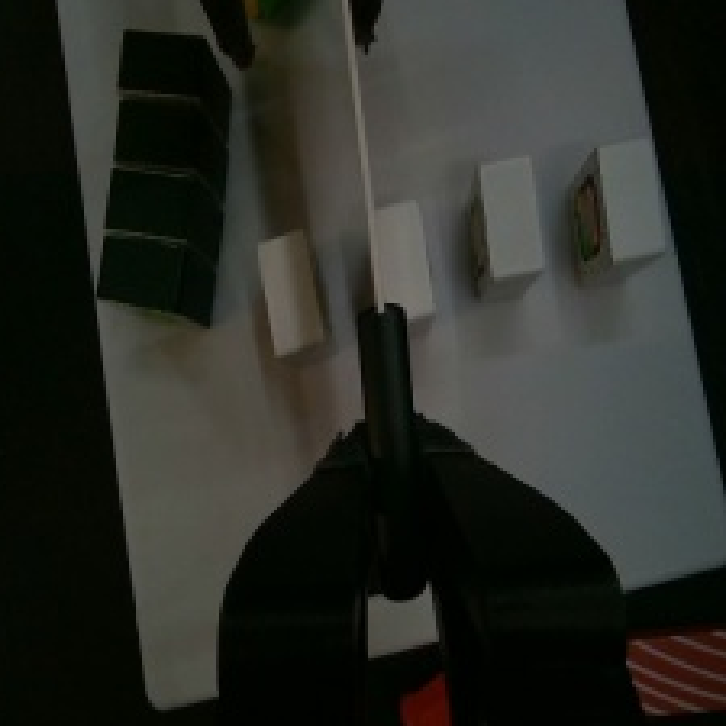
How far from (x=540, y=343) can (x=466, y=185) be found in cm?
6.3

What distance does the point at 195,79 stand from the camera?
206mm

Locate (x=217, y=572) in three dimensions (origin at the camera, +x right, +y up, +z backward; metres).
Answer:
(-0.066, -0.072, -0.230)

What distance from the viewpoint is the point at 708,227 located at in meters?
0.226

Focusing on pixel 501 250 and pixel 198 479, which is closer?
pixel 501 250

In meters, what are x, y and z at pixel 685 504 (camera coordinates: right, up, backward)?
(0.140, -0.046, -0.215)

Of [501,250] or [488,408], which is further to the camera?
[488,408]

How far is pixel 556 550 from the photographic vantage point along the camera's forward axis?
78 millimetres

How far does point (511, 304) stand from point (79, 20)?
236mm

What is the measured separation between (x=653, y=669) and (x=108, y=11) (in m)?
0.340

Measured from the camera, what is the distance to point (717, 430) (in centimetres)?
21.8

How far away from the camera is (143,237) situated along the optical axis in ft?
0.674

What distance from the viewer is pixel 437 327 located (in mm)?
229

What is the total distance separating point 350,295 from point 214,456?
8.3cm

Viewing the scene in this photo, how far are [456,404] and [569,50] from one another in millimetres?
134

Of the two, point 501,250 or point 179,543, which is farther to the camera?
point 179,543

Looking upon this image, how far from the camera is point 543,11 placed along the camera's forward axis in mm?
235

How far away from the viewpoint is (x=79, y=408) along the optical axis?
24.4 centimetres

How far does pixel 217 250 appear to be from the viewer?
0.768ft

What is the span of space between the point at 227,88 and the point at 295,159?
38 mm

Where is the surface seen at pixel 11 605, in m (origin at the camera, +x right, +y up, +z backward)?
(-0.167, -0.086, -0.239)
